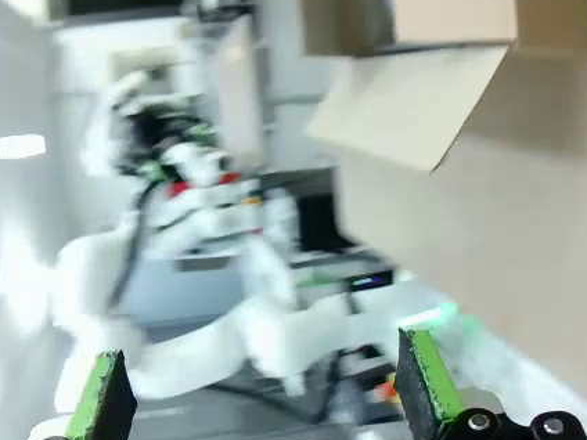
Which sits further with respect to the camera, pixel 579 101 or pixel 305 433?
pixel 305 433

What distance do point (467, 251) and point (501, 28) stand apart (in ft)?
1.167

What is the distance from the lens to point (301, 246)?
6.782 feet

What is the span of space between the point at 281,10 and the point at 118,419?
4342 mm

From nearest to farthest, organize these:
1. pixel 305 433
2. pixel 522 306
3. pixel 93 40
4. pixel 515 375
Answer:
pixel 522 306 < pixel 515 375 < pixel 305 433 < pixel 93 40

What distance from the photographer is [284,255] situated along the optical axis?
2.167 metres

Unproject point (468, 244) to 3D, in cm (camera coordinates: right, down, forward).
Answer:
(23.1, 3.0, 64.0)

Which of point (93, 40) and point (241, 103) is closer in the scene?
point (241, 103)

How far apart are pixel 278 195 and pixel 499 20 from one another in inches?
69.65

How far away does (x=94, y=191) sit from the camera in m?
4.752

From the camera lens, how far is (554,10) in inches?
13.76

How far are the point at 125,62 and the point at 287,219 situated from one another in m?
3.489

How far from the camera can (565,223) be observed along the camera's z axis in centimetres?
45.6

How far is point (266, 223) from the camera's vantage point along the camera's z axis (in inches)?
86.20

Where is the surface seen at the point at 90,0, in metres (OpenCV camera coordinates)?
(-1.972, -2.219, 4.440)

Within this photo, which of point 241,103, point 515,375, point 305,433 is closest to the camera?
point 515,375

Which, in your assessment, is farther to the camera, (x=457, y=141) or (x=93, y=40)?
(x=93, y=40)

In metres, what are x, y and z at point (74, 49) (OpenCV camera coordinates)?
(-2.146, -1.729, 4.509)

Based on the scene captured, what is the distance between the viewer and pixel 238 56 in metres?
1.952

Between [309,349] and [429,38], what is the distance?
0.622 m

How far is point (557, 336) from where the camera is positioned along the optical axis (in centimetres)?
48.1

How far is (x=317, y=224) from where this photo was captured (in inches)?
82.03

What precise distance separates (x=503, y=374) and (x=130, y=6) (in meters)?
4.893
